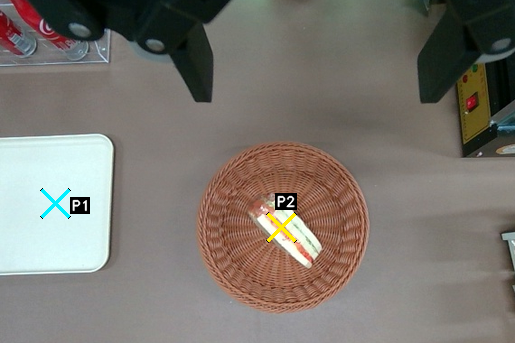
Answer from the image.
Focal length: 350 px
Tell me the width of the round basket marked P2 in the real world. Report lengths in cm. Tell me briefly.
Maybe 27.4 centimeters.
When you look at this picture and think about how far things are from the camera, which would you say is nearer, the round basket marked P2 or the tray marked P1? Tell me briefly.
It looks like the round basket is nearer.
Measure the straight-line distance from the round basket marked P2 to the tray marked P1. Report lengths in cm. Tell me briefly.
About 42.2 centimeters.
